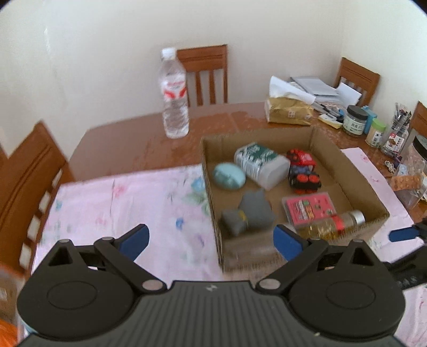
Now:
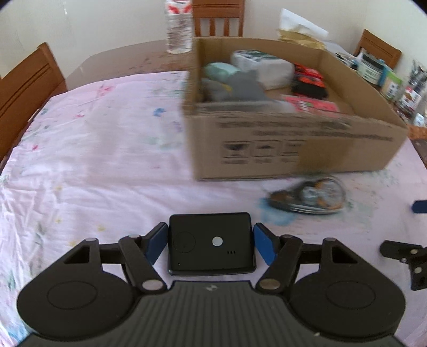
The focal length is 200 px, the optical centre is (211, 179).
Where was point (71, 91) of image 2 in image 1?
[83, 186]
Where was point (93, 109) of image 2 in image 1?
[114, 215]
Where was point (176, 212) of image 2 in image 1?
hidden
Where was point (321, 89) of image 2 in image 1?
[316, 184]
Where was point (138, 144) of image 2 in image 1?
[171, 260]
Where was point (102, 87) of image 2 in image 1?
[115, 187]
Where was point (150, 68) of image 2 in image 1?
[156, 160]
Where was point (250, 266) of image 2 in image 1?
hidden
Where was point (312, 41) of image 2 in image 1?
[301, 106]
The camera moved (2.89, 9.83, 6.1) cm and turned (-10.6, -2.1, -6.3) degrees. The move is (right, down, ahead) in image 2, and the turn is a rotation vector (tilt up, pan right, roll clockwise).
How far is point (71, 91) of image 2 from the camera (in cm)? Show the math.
Match in image 1: (83, 186)
Lens distortion: too large to triangulate
Depth ≈ 31.2 cm
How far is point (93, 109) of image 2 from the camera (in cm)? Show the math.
Match in image 1: (114, 215)
Lens distortion: too large to triangulate
Depth ≈ 26.5 cm
